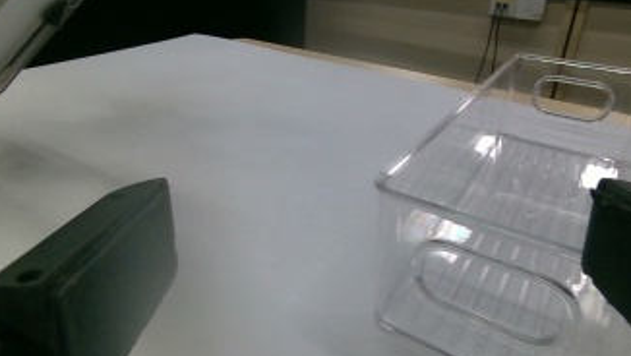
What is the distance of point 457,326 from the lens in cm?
16.3

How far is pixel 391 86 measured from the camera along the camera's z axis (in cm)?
48.3

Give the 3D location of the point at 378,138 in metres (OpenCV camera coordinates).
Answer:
(0.055, -0.035, 0.364)

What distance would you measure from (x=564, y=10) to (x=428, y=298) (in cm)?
146.2

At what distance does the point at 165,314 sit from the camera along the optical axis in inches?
7.98

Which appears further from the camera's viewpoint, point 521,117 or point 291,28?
point 291,28

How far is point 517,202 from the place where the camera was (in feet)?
0.899

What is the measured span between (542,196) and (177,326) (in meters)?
0.240

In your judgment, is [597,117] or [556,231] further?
[597,117]

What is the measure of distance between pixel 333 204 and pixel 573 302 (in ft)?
0.549

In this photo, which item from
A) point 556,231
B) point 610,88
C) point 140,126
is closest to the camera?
point 556,231

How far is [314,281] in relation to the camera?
0.716 ft

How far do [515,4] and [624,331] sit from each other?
4.801ft

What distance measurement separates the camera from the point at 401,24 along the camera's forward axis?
1598 mm

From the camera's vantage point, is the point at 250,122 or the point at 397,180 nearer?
the point at 397,180

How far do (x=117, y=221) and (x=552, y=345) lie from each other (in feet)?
0.466

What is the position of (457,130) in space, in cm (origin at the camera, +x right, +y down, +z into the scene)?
(7.9, -2.6, 22.7)

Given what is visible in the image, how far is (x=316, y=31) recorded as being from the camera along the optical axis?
182.2cm

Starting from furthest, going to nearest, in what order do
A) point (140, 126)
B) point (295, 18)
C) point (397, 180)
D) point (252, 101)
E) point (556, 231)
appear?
point (295, 18) → point (252, 101) → point (140, 126) → point (556, 231) → point (397, 180)

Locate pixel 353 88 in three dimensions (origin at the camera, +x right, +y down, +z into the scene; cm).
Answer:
(4.4, -10.4, 47.9)

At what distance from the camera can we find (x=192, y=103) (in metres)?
0.438

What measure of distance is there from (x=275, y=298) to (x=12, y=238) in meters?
0.163

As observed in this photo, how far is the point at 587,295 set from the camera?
0.125 m
